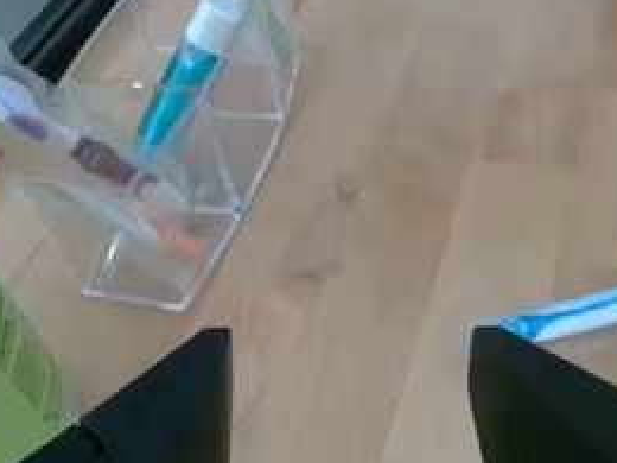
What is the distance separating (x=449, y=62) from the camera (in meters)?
0.416

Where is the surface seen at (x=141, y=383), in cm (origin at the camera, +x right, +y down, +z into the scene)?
(-1.9, 1.7, 8.5)

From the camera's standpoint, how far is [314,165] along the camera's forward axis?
15.00 inches

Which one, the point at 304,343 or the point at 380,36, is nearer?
the point at 304,343

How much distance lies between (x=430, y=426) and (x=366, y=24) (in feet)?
0.835

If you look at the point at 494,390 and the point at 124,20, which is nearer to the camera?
the point at 494,390

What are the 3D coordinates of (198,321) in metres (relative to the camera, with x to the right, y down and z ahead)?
(-0.048, 0.039, 0.329)

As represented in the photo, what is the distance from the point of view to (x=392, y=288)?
12.83 inches

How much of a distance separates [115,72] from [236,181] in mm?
131

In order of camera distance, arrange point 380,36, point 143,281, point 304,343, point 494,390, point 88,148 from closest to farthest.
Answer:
1. point 494,390
2. point 88,148
3. point 304,343
4. point 143,281
5. point 380,36

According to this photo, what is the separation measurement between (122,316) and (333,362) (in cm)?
9.8

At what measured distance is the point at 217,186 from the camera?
38.0cm

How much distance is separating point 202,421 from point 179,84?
27.2cm

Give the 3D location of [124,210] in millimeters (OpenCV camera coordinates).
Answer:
(-78, -9, 323)

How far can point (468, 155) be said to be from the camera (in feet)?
1.215

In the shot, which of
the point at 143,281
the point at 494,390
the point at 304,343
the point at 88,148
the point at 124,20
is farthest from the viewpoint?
the point at 124,20

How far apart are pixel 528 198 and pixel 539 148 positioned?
0.107 ft

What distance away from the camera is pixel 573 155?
361 mm

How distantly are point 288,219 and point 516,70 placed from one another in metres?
0.149

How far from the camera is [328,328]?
0.318m

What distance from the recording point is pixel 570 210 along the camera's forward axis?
0.340m

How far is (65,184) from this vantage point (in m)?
0.297

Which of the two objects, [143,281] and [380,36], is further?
[380,36]
